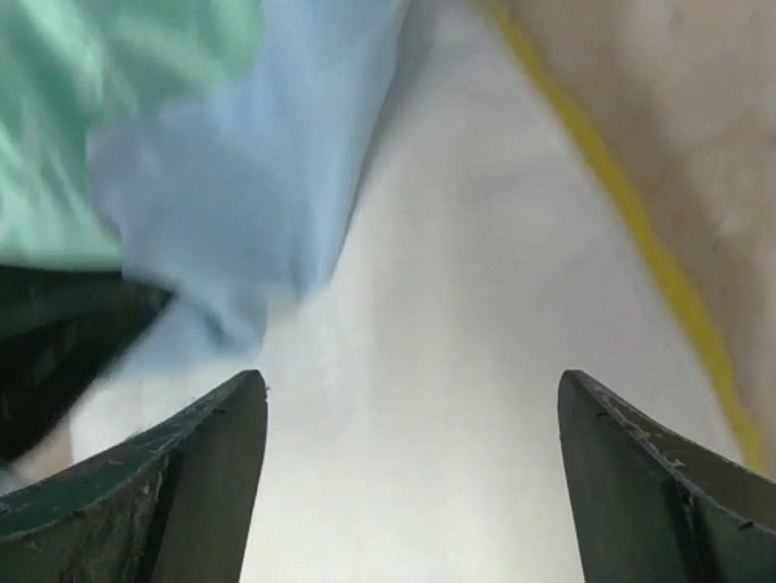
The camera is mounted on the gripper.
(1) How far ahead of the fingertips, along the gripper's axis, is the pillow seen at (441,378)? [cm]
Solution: 6.0 cm
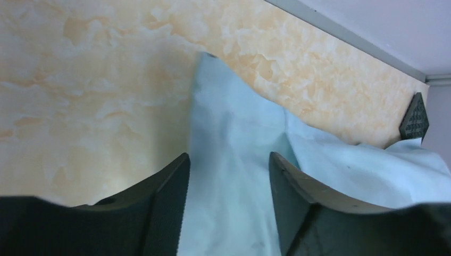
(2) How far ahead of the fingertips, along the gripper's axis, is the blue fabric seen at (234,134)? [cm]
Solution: 8.3 cm
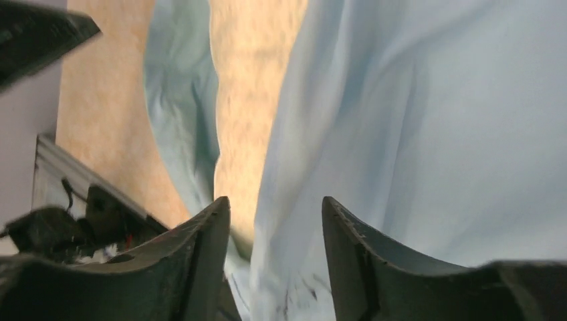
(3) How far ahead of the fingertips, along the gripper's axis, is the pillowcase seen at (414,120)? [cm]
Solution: 7.2 cm
